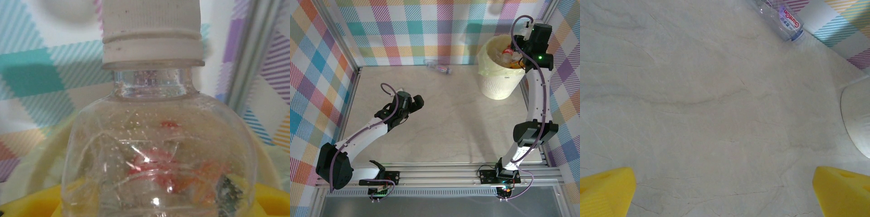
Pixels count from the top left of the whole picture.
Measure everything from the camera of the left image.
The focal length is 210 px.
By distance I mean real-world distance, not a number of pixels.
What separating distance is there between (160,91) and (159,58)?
0.013 meters

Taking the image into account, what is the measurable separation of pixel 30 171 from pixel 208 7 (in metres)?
0.330

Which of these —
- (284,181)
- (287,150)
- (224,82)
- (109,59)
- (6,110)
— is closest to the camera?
(109,59)

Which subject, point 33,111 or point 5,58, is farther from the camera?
point 33,111

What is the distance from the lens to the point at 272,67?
13.94 inches

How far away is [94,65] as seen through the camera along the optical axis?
36.9 centimetres

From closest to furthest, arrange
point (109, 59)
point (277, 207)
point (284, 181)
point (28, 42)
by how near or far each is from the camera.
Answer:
1. point (277, 207)
2. point (109, 59)
3. point (284, 181)
4. point (28, 42)

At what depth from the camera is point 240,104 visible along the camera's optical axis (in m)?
0.459

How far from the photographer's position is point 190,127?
0.074 meters

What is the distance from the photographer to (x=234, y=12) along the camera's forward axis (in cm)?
34.1

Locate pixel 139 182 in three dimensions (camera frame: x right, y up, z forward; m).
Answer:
(-0.002, -0.023, 0.065)

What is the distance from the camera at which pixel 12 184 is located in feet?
0.736

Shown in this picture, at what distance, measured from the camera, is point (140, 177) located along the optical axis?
2.61 inches

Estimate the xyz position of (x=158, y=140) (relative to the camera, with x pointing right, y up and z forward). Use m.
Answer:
(0.005, -0.011, 0.072)

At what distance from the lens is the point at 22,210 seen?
0.211ft

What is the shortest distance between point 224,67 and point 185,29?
0.374 m

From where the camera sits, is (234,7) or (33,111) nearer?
(234,7)

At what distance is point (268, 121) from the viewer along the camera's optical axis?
0.394 metres

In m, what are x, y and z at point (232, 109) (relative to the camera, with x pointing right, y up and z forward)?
(0.199, -0.001, 0.475)

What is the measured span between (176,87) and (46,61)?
32.1 cm

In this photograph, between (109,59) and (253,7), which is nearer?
(109,59)

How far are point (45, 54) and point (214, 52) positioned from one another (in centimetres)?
29.0

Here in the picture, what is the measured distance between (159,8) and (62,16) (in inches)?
10.72
